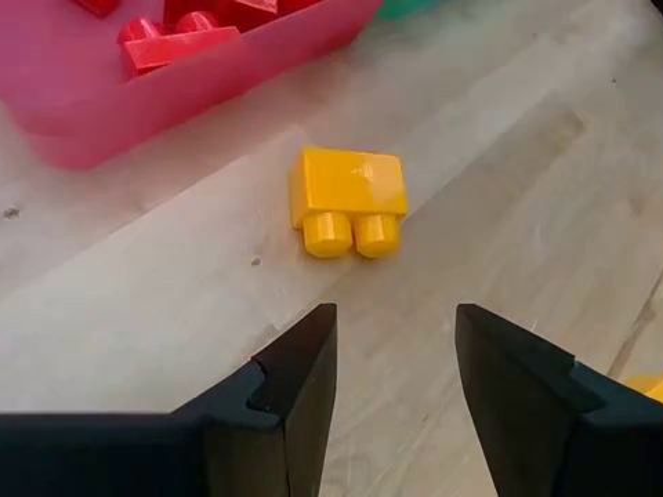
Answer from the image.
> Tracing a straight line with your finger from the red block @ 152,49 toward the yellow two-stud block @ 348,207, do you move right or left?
Right
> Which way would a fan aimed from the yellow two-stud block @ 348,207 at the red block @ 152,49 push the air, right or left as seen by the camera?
Left
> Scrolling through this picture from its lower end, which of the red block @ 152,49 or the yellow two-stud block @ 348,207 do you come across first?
The yellow two-stud block
